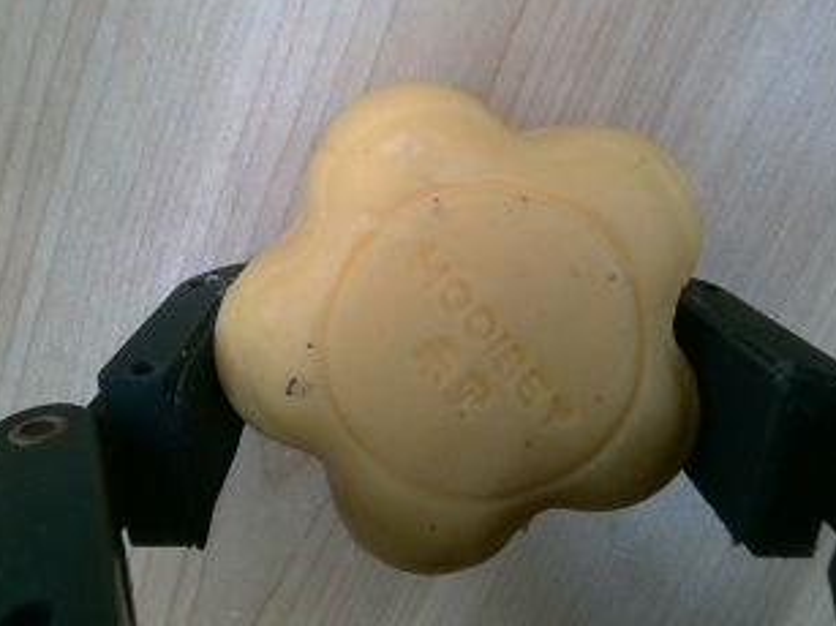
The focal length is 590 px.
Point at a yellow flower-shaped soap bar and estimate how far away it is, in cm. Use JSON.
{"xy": [445, 347], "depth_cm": 6.3}
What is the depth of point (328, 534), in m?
0.115
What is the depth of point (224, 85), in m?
0.098
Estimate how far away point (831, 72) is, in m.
0.094
